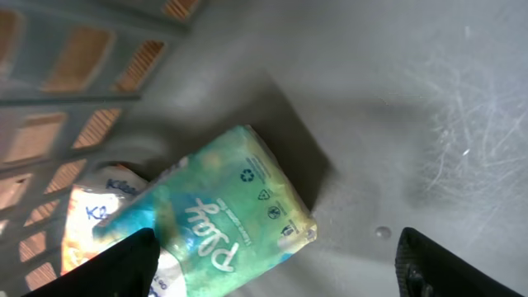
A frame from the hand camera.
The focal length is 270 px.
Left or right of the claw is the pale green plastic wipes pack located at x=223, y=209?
left

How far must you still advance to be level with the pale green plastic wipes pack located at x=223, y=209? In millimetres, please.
approximately 6 millimetres

